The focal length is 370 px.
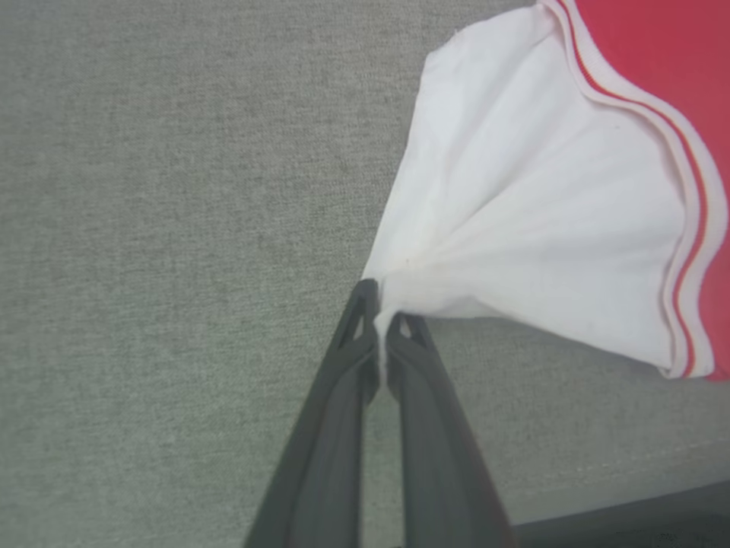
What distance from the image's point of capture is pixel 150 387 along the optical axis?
0.414ft

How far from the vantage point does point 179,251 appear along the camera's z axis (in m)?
0.13

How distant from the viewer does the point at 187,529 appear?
4.66 inches

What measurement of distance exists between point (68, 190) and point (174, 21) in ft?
0.28

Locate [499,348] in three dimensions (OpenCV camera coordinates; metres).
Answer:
(0.047, 0.026, 0.124)

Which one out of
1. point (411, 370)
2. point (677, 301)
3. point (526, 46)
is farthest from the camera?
point (526, 46)

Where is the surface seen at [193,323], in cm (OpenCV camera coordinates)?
(-5.7, 1.6, 12.9)

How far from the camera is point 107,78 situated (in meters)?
0.15

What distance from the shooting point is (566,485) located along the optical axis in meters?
0.12

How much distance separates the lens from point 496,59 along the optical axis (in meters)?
0.14

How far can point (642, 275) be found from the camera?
122 mm

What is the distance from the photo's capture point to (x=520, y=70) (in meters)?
0.14

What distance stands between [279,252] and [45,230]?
0.09 meters

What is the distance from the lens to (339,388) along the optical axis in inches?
2.75

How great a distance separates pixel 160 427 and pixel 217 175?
87mm

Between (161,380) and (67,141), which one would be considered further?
(67,141)

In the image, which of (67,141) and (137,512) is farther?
(67,141)

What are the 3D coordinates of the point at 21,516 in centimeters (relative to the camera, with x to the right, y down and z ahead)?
(-10.9, 7.7, 12.1)

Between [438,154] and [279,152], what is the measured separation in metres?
0.06

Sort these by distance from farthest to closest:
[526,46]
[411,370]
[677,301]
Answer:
1. [526,46]
2. [677,301]
3. [411,370]

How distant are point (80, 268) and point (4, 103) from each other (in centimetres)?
8.9

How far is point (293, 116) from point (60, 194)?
0.09m
